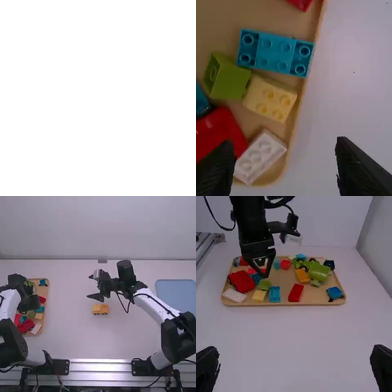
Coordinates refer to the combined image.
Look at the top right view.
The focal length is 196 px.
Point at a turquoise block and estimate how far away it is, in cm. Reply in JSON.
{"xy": [274, 53], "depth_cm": 16.8}
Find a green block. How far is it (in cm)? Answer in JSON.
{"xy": [227, 78], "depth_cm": 16.9}
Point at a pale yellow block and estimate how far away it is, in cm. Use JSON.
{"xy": [270, 99], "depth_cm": 18.2}
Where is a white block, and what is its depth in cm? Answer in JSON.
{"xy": [259, 156], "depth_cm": 20.7}
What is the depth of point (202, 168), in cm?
6.4
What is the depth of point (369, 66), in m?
0.20
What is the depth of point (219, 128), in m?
0.18
